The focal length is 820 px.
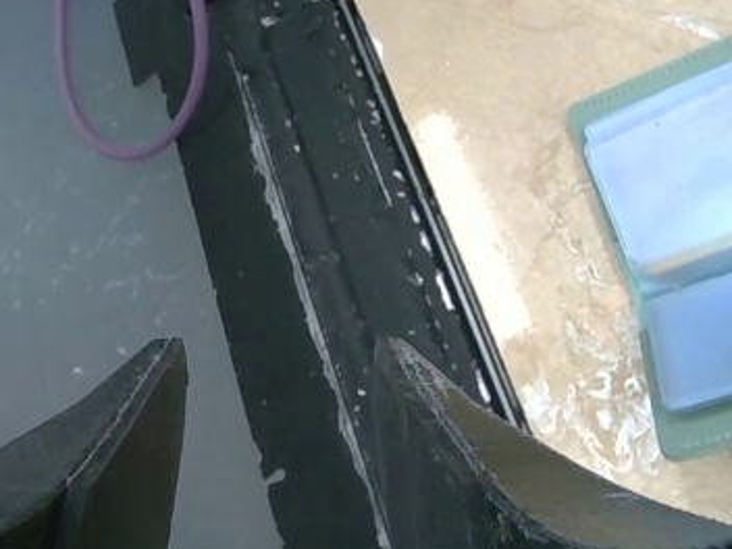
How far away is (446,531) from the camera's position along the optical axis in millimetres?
89

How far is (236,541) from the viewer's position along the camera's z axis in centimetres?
36.8

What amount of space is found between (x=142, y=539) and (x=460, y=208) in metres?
0.27

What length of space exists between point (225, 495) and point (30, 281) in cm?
18.9

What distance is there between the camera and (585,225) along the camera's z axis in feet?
1.08

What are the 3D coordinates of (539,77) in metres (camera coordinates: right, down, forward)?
(0.072, -0.082, 0.348)

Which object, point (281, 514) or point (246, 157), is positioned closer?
point (281, 514)

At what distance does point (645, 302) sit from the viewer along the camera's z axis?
0.995 ft

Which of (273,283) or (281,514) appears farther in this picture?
(273,283)

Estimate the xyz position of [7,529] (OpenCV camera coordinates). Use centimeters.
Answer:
(-2.7, 2.0, 6.0)

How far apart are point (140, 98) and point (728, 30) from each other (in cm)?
29.6

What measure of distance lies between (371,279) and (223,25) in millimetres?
171

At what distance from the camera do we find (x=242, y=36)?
0.43m

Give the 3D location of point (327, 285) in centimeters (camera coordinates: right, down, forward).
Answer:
(-1.8, 0.5, 37.3)

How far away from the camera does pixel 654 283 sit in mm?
301

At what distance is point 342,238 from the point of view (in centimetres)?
37.6

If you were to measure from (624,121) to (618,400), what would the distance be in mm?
104

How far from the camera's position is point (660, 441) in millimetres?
254

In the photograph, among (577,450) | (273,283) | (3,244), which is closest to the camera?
(577,450)

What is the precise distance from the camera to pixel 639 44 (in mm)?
331

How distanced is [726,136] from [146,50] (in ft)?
1.01

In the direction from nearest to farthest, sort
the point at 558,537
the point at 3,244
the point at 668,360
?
1. the point at 558,537
2. the point at 668,360
3. the point at 3,244

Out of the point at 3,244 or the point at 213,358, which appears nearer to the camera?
the point at 213,358
